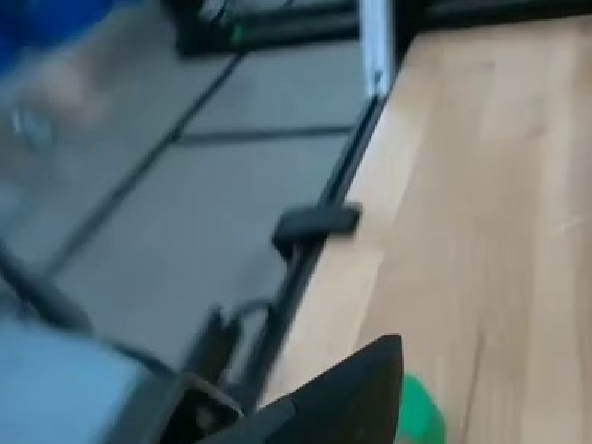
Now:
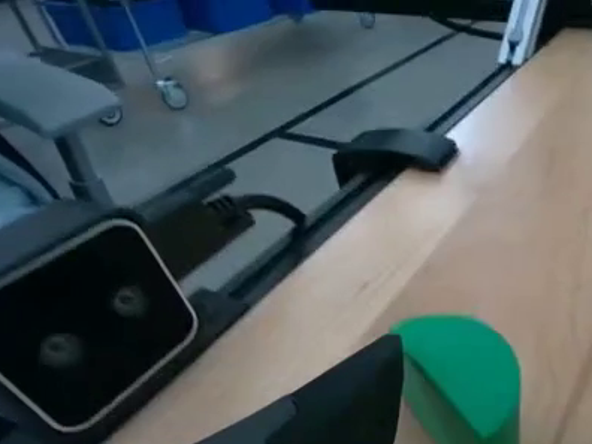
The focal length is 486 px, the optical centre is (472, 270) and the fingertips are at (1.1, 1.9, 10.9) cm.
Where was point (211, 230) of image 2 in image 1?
[224, 348]
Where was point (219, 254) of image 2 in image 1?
[231, 359]
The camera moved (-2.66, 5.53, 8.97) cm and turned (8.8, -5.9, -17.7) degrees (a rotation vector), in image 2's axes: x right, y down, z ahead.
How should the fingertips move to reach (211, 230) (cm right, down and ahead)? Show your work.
Same point in image 1: (224, 348)
Lens distortion: small
Corrected for the turn = (224, 348) rotated by (-8.8, 5.9, 17.7) degrees = (256, 349)
Disparity in y = 349 - 230 = 119 px
Pixels from centre = 349 - 270 = 79 px
Depth = (focal length * move down - pixels from centre * move ahead) / disparity = (486 * 5.53 - 79 * 8.97) / 119 = (2687.58 - 708.63) / 119 = 1978.95 / 119 = 16.6 cm
Right of the camera = (x - centre x) * depth / focal length = (211 - 472) * 16.6 / 486 = -8.9 cm
Down from the camera = (y - centre y) * depth / focal length = (230 - 270) * 16.6 / 486 = -1.4 cm
From the fingertips = (right, down, depth) - fingertips = (-8.9, -1.4, 16.6) - (1.1, 1.9, 10.9) = (-10.0, -3.3, 5.7) cm
Is that point where the fingertips would close? no
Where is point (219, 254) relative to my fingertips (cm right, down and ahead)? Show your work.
Same point in image 1: (231, 359)
Lens distortion: small
Corrected for the turn = (231, 359) rotated by (-8.8, 5.9, 17.7) degrees = (258, 362)
Disparity in y = 362 - 254 = 108 px
Pixels from centre = 362 - 270 = 92 px
Depth = (focal length * move down - pixels from centre * move ahead) / disparity = (486 * 5.53 - 92 * 8.97) / 108 = (2687.58 - 825.24) / 108 = 1862.34 / 108 = 17.2 cm
Right of the camera = (x - centre x) * depth / focal length = (219 - 472) * 17.2 / 486 = -9.0 cm
Down from the camera = (y - centre y) * depth / focal length = (254 - 270) * 17.2 / 486 = -0.6 cm
From the fingertips = (right, down, depth) - fingertips = (-9.0, -0.6, 17.2) - (1.1, 1.9, 10.9) = (-10.1, -2.5, 6.3) cm
Is that point where the fingertips would close? no
